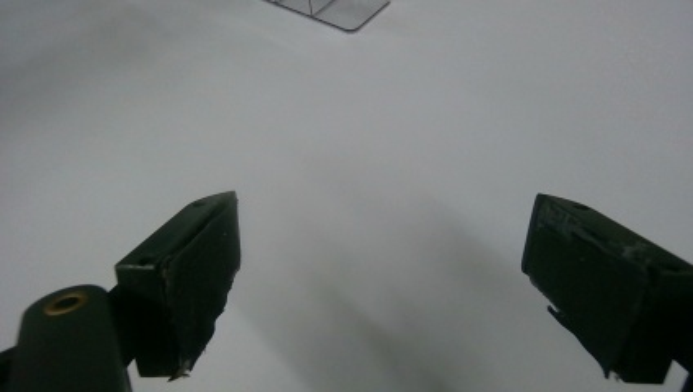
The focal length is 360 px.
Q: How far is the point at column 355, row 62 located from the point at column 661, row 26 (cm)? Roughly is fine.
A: 23 centimetres.
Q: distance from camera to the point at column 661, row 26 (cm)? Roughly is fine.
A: 26 centimetres.
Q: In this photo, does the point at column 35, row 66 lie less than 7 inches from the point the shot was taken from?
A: No.
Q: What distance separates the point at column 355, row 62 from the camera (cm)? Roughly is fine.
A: 26 centimetres.
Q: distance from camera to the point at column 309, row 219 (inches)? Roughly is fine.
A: 8 inches.
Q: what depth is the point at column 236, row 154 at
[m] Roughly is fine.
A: 0.22 metres.
